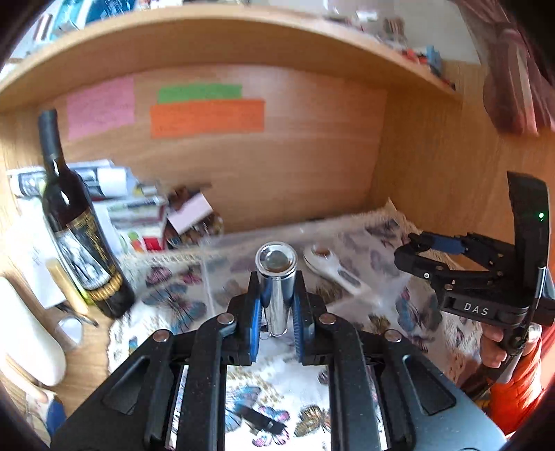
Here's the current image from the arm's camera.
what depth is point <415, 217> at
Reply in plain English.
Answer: The camera's distance to point <415, 217> comes out to 0.417 m.
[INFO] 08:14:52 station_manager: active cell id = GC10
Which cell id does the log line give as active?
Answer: The active cell id is GC10.
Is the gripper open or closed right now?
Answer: Closed on a metal object
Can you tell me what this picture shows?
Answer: A black gripper holds a shiny metal cylinder in front of a clear plastic bin on a butterfly-patterned cloth, with a dark bottle on the left and a hand holding a black device on the right.
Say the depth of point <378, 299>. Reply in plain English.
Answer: The camera sees point <378, 299> at a depth of 0.288 m.
